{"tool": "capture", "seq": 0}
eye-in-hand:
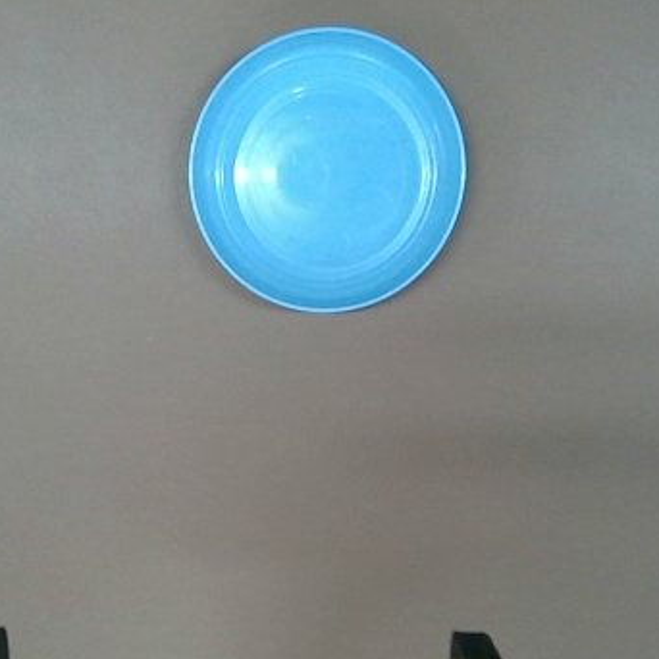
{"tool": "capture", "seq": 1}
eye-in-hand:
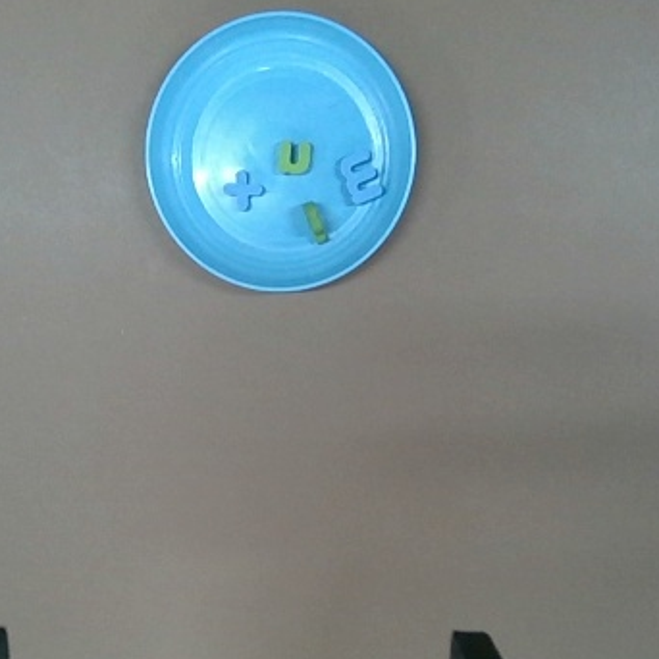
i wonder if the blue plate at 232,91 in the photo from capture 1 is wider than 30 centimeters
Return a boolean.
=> false
